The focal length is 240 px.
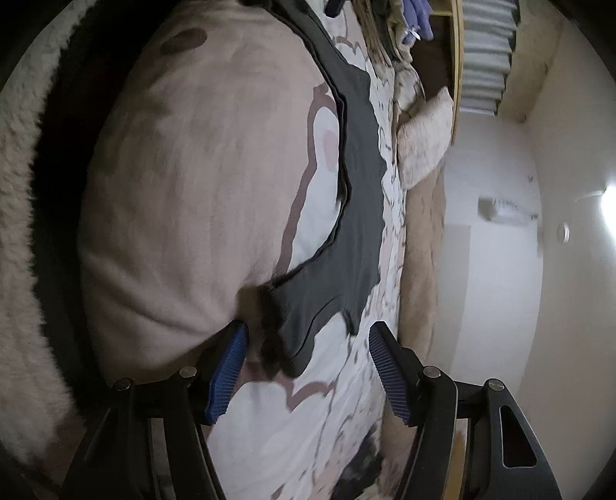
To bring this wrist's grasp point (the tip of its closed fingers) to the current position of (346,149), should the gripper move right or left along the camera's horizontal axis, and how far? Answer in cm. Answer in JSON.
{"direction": "right", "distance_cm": 3.5}

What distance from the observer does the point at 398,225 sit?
87.7cm

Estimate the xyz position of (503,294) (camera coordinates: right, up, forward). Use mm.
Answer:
(1174, -179, 1085)

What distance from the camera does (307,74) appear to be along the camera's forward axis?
13.1 cm

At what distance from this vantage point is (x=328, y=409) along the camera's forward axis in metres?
0.243

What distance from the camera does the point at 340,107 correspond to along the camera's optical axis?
197 mm

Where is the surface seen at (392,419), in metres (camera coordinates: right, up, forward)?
(0.442, -0.828, 1.021)

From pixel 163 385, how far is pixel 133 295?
0.110ft

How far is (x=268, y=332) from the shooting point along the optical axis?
12.2 centimetres

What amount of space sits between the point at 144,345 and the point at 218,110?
9.8 cm

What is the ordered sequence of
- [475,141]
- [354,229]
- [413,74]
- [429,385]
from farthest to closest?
1. [475,141]
2. [413,74]
3. [354,229]
4. [429,385]

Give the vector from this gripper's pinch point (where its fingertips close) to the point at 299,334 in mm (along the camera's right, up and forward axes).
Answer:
(-7, -6, 10)

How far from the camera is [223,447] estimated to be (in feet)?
0.282

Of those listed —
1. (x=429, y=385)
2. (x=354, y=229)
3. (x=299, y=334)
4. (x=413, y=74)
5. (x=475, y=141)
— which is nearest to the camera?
(x=429, y=385)

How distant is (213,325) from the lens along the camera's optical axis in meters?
0.090

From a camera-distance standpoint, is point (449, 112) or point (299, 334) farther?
point (449, 112)

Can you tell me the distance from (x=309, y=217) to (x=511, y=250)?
153.1 cm

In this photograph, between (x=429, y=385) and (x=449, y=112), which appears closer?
(x=429, y=385)

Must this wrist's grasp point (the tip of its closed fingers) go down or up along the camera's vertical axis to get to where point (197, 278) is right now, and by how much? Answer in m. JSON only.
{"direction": "up", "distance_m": 0.031}

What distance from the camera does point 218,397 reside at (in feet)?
0.231

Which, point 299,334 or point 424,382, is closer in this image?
point 424,382

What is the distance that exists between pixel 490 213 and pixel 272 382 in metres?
1.487

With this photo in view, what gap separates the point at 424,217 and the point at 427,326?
53.7cm

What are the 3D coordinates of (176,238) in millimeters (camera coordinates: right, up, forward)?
(-48, 9, 75)

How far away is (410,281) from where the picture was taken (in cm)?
106.7

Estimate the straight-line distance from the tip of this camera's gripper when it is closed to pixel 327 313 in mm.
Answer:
69

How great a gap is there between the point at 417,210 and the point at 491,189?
2.162 feet
